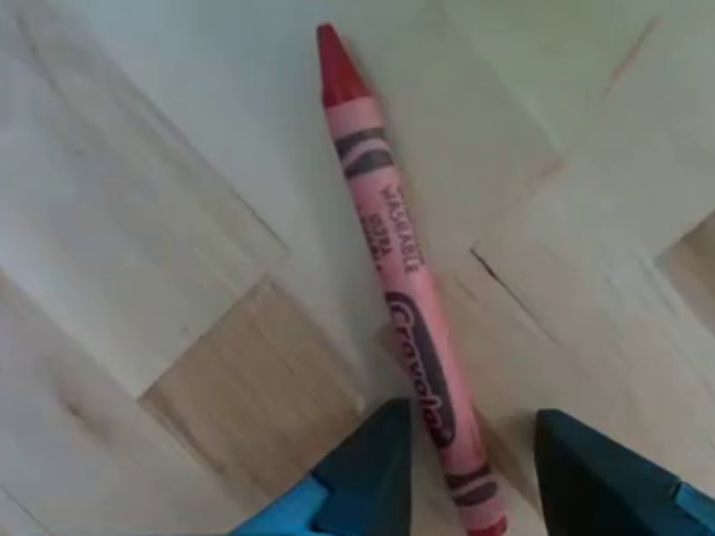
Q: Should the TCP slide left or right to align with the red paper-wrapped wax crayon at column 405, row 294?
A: left
